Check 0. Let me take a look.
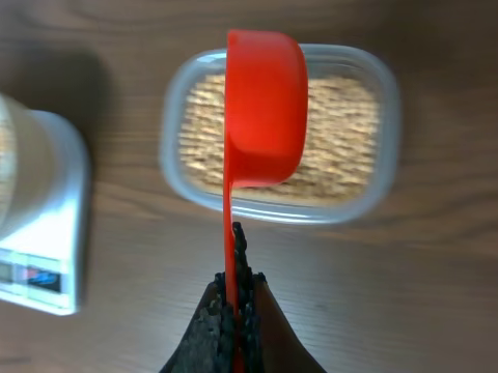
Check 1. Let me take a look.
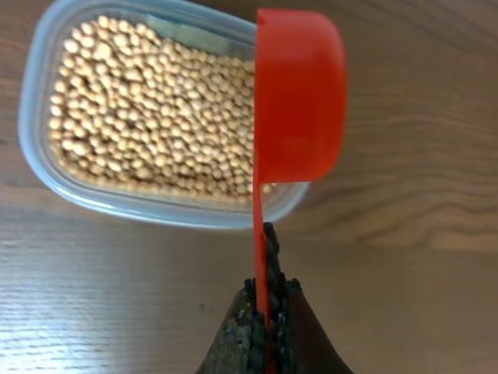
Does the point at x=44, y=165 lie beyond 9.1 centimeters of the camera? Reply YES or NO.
YES

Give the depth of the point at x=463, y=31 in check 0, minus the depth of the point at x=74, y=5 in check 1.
8.1 centimeters

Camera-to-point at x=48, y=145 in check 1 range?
19.1 centimeters

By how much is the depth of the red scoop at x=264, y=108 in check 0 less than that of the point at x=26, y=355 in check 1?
14.5 centimeters

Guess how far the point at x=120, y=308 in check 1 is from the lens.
27.2 centimeters

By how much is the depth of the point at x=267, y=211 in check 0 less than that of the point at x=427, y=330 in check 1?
12.9 centimeters

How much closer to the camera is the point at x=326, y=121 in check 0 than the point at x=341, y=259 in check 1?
7.9 centimeters

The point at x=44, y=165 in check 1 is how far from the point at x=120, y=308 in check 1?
13.1 centimeters

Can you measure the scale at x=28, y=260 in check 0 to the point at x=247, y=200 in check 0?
28.4 centimeters

